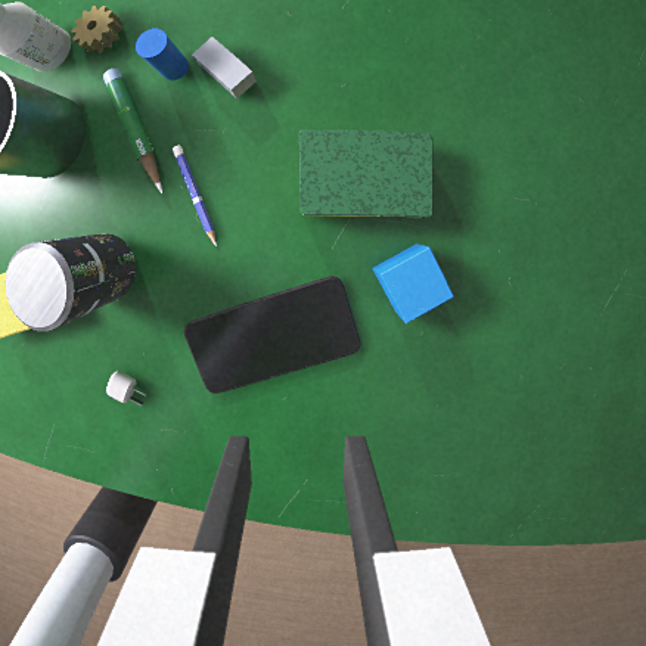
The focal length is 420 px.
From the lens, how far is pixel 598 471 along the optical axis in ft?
1.45

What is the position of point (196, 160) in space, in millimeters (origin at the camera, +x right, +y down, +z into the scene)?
(-112, -148, 350)

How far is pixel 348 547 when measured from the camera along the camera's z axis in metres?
1.27

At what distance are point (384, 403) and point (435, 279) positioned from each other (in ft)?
0.46

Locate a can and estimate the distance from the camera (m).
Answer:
[68,279], 0.253 m

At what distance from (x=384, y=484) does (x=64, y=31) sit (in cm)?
58.9

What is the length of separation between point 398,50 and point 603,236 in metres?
0.28

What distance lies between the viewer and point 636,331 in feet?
1.31

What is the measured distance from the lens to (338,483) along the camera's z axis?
0.43m

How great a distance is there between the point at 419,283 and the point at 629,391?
32.5 centimetres

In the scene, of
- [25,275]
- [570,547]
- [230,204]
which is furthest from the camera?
[570,547]

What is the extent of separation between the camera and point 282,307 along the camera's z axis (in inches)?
14.81

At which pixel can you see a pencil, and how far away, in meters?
(195, 192), 0.350 meters

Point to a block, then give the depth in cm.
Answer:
(413, 282), 33.5 cm

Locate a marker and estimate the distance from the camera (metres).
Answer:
[132,123], 0.324 metres

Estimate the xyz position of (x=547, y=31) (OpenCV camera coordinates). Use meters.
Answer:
(0.233, -0.303, 0.321)

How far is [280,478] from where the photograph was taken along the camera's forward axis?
42.8 centimetres

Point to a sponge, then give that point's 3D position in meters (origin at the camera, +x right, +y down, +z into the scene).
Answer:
(366,173), at (0.035, -0.119, 0.320)

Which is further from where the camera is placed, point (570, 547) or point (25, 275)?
point (570, 547)

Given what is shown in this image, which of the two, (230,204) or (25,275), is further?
(230,204)

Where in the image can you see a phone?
(273, 335)

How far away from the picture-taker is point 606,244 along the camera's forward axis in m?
0.38

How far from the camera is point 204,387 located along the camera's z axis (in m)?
0.40
